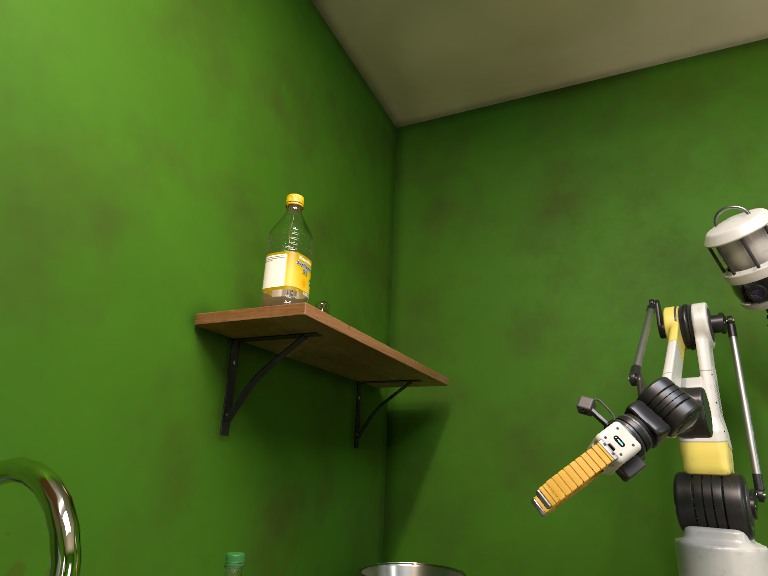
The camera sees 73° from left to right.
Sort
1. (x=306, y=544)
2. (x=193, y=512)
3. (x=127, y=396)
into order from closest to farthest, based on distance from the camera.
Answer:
(x=127, y=396) < (x=193, y=512) < (x=306, y=544)

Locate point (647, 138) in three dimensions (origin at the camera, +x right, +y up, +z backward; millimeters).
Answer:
(831, 472, -1636)

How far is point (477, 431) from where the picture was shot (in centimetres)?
156.9

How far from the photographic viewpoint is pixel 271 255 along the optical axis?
1021mm

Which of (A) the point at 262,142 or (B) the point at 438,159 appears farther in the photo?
(B) the point at 438,159

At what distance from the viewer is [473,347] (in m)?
1.66

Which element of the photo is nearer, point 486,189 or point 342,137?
point 342,137

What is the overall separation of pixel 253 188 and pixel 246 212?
0.07m

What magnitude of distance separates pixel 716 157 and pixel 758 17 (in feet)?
1.37

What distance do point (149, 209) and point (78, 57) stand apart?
24.7 cm

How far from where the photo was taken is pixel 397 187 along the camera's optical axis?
1.97m

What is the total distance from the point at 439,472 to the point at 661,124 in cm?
128.7

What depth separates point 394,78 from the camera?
5.914ft

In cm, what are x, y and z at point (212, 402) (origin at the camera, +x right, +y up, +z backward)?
(-32.4, -21.6, -98.0)

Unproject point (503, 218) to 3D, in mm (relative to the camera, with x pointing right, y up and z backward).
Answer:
(404, 235, -1753)

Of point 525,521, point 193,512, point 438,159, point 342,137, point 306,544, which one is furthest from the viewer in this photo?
point 438,159

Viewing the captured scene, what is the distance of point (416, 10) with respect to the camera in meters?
1.53

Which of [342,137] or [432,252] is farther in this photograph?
[432,252]

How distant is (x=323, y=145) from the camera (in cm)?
148.8

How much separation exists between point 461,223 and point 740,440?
101.0 centimetres

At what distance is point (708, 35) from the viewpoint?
5.181 feet

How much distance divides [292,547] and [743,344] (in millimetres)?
1243

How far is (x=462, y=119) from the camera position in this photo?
194.8cm
